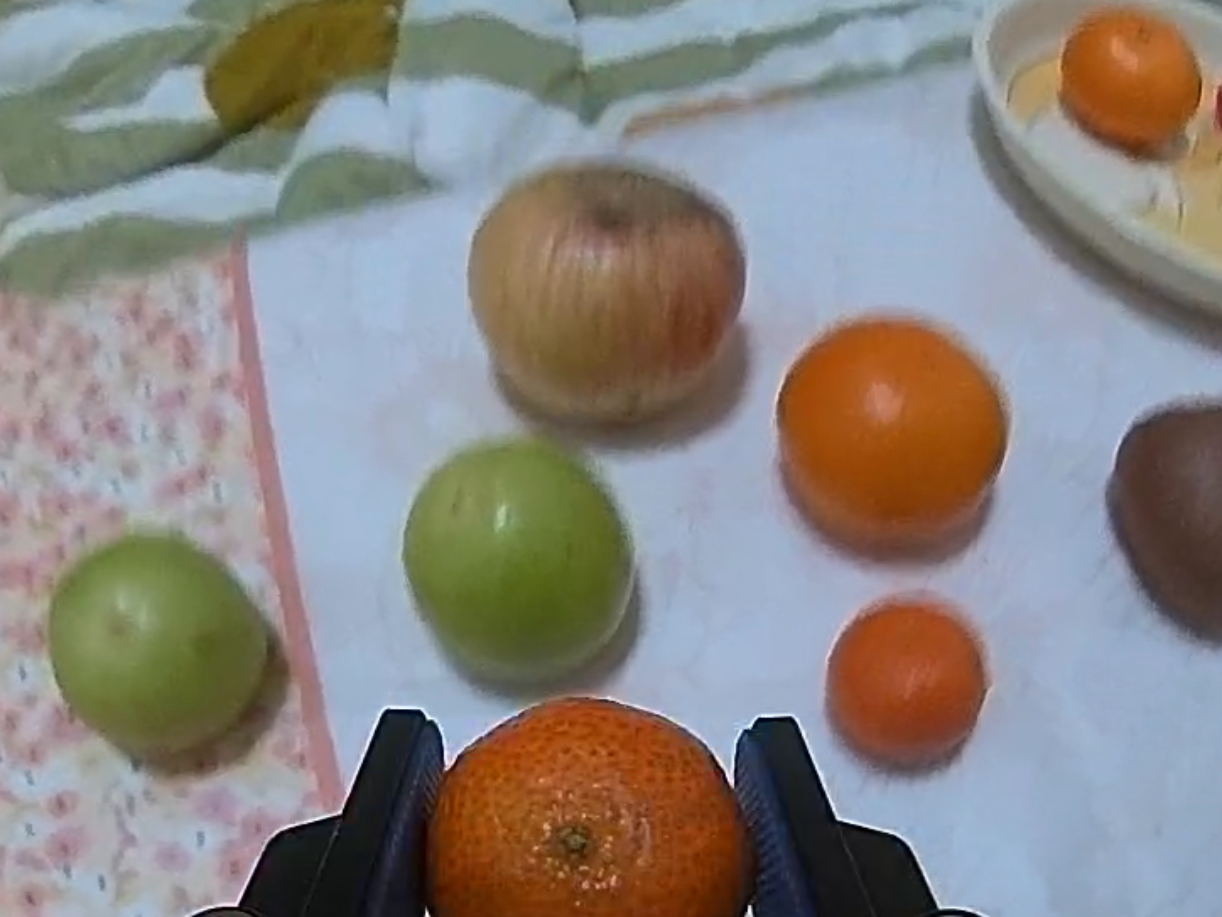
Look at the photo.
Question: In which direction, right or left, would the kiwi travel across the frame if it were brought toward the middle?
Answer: left

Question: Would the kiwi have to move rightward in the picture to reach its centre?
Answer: no

